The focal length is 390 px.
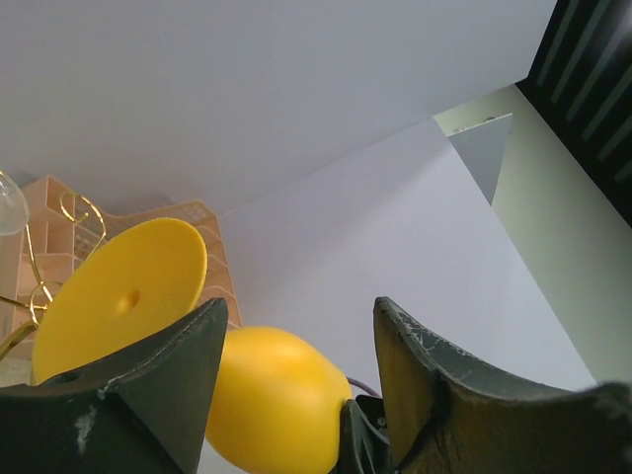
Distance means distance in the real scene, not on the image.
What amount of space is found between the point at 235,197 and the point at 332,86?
407 millimetres

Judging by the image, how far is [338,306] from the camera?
946mm

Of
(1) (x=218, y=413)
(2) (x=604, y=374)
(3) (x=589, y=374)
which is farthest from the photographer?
(2) (x=604, y=374)

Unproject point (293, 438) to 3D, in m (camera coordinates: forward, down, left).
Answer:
(0.203, 0.105, 0.014)

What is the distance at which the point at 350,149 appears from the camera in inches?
41.76

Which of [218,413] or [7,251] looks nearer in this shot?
[218,413]

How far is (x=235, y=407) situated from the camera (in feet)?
0.638

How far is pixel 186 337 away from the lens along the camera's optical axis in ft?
0.329

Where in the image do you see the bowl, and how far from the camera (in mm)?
[272, 400], 199 mm

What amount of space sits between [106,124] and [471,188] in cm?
82.5

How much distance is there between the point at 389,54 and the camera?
0.822 meters

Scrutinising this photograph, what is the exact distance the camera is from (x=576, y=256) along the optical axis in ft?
6.692

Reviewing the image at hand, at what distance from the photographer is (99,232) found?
2.713ft

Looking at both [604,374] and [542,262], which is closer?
[604,374]

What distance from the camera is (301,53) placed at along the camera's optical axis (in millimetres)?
743

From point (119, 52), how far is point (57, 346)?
2.048 ft

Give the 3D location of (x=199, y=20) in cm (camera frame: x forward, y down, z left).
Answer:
(61.8, -35.8, 19.7)

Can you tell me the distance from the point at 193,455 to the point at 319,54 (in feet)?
2.567
